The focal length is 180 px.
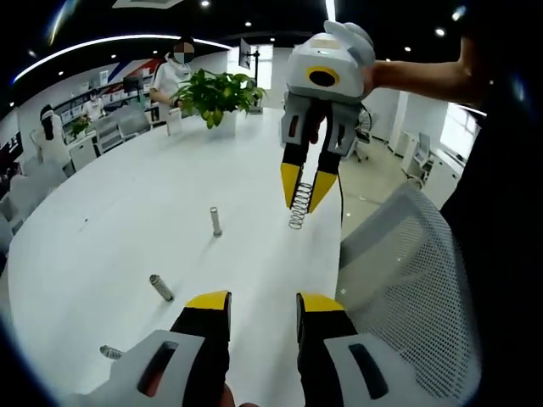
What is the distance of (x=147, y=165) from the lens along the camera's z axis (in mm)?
523

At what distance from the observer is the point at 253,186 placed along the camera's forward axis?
0.440m

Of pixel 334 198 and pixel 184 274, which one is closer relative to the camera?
pixel 184 274

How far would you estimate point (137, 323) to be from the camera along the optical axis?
164 millimetres

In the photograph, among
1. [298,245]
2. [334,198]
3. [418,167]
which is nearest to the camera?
[298,245]

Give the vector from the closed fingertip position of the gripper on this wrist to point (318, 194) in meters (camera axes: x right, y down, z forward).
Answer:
(0.049, -0.076, 0.062)

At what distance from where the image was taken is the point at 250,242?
30.3cm

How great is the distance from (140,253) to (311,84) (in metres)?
0.352

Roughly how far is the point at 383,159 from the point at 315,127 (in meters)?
3.866

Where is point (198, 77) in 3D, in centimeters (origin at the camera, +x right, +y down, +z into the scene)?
(-29.6, -57.6, 57.2)

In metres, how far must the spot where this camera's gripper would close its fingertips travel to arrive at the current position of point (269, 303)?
0.123

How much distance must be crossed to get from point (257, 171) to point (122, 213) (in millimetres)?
379

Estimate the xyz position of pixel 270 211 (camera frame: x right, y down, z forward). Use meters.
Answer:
(0.006, 0.000, 0.368)

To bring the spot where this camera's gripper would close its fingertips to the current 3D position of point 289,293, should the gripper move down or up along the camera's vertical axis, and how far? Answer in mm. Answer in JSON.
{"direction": "down", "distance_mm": 57}

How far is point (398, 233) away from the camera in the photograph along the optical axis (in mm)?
218

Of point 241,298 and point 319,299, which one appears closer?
point 319,299

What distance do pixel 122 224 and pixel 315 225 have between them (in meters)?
0.416

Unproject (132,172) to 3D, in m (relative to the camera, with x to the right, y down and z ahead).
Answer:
(-0.465, -0.135, 0.486)

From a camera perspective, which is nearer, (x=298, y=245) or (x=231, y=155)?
(x=298, y=245)

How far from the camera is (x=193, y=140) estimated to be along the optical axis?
0.721 meters

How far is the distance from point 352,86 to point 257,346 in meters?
0.292

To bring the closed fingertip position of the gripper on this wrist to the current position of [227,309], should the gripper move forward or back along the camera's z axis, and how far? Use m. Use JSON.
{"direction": "back", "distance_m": 0.033}

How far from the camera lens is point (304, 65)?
4.30 inches

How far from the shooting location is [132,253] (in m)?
0.254

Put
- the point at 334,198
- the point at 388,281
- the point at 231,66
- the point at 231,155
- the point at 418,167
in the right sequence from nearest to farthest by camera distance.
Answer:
1. the point at 388,281
2. the point at 334,198
3. the point at 231,155
4. the point at 418,167
5. the point at 231,66

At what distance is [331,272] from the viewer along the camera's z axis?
0.857 feet

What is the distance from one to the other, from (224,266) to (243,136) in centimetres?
67.1
